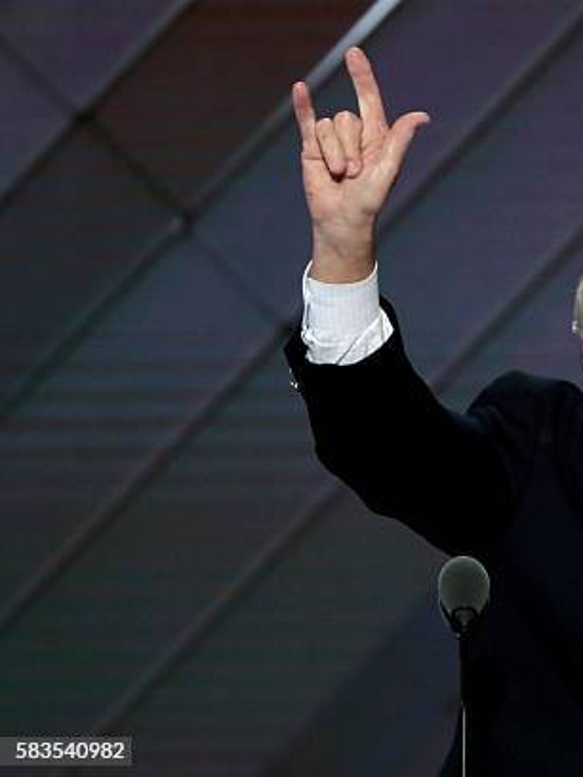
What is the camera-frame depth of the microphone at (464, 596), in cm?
953.8
